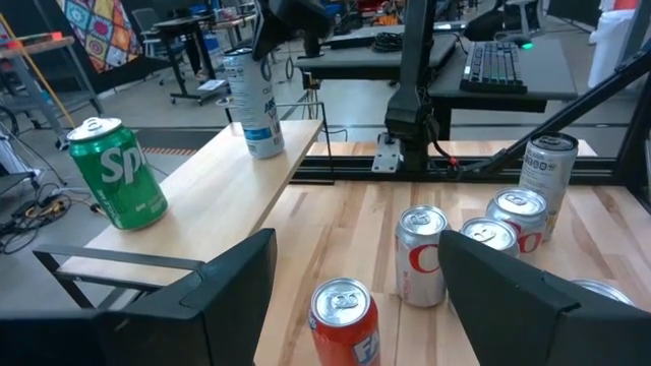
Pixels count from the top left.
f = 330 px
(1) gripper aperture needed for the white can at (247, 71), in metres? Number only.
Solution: 0.057
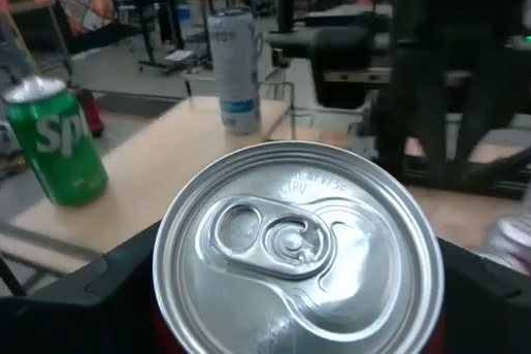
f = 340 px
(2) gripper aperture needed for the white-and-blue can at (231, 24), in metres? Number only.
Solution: 0.054
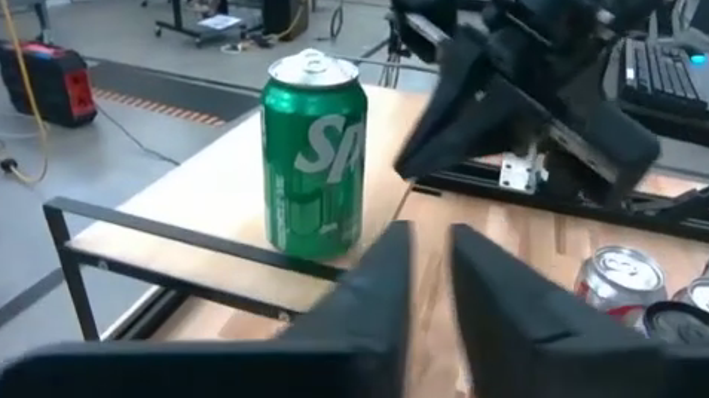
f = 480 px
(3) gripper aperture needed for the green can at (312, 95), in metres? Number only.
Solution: 0.057
